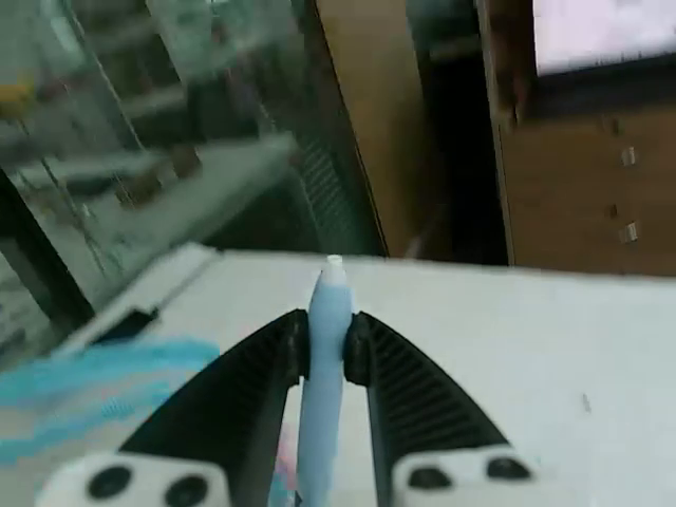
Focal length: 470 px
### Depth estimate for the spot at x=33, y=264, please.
687 mm

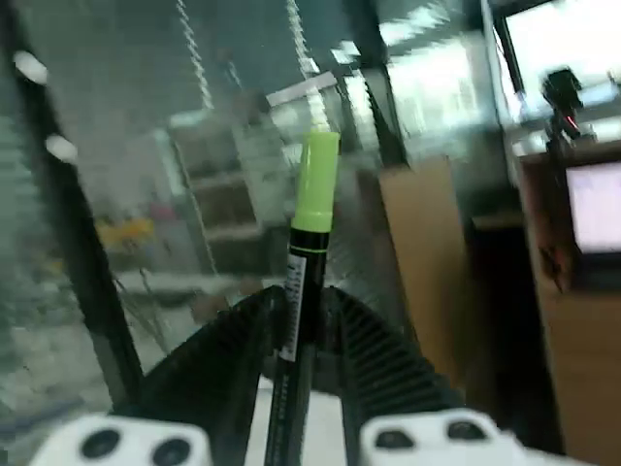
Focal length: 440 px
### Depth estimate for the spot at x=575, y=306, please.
1202 mm

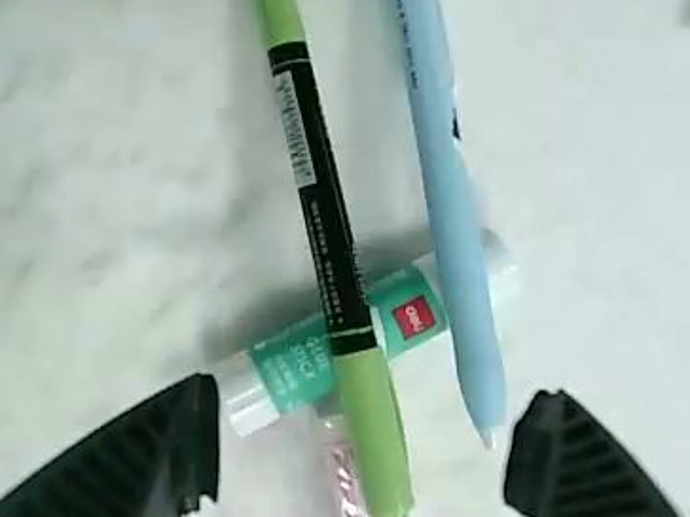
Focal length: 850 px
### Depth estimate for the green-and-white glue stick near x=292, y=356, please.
219 mm

